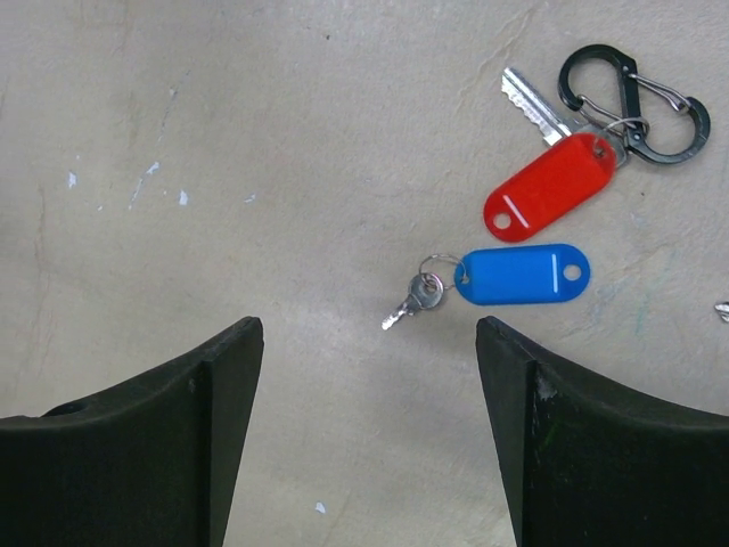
<question>In a mirror-image copy of this picture, where would the small silver key located at column 412, row 303 be relative to the black carabiner: left or right?</question>
<answer>right</answer>
<question>If the robot visits the small silver key located at column 412, row 303 first and then the black carabiner, which way does it travel between them, left or right?</question>
<answer>right</answer>
<question>If the next step is backing off from the blue tag located at column 522, row 274, which way, left or right in the camera image, should the gripper head?</question>
<answer>left</answer>
<question>Turn the image a quarter turn anticlockwise: which of the black carabiner or the blue tag located at column 522, row 274 is then nearer the left-hand edge?</question>
<answer>the black carabiner</answer>
<question>With y measured downward from the top of the image, whose center has the lower y number, the black carabiner or the blue tag located at column 522, row 274?</question>
<answer>the black carabiner</answer>
